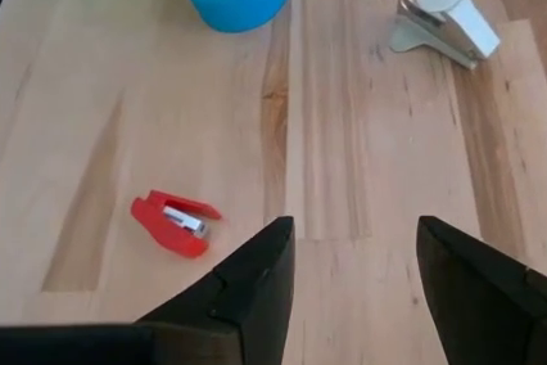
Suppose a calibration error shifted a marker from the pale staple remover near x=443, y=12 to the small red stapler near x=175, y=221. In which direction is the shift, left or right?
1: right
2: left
2
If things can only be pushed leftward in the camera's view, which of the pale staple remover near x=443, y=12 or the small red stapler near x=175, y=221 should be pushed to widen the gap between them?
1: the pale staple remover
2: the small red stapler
2
